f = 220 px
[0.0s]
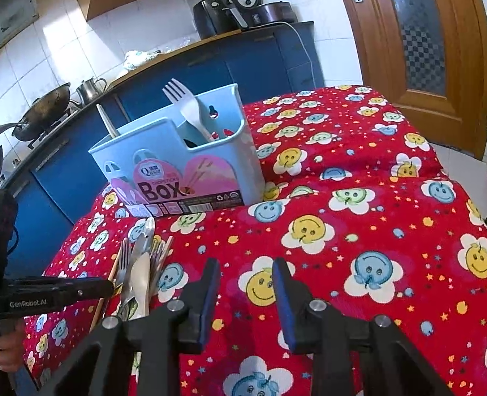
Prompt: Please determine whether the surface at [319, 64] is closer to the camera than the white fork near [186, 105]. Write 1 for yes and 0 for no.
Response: 0

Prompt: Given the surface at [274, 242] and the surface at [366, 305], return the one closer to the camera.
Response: The surface at [366, 305] is nearer the lens.

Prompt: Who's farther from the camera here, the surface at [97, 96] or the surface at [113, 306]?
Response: I think the surface at [97, 96].

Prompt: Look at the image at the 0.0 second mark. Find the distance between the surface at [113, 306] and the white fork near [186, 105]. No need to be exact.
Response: That's roughly 9 inches.

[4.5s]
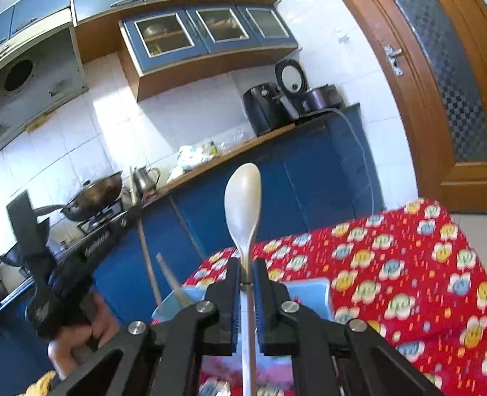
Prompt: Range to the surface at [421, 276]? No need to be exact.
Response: It's 8 inches away.

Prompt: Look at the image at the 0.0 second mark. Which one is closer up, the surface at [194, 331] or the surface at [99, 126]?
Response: The surface at [194, 331], it seems.

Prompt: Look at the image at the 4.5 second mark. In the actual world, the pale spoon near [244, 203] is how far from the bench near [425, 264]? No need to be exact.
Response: About 11 inches apart.

